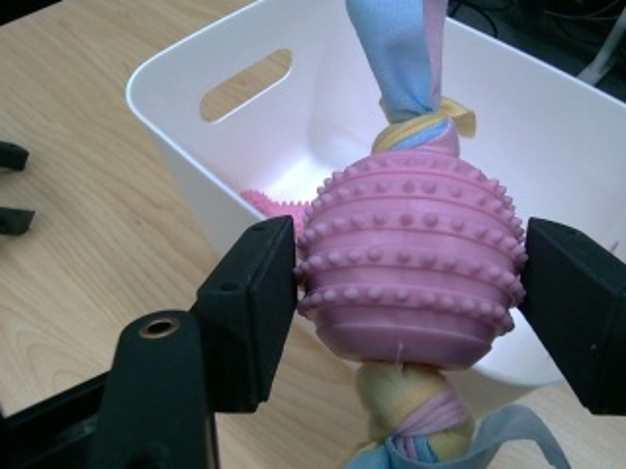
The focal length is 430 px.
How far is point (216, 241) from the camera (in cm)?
28.6
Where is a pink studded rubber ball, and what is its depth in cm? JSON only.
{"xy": [411, 249], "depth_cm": 8.1}
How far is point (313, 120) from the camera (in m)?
0.38
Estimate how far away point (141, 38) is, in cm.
47.9
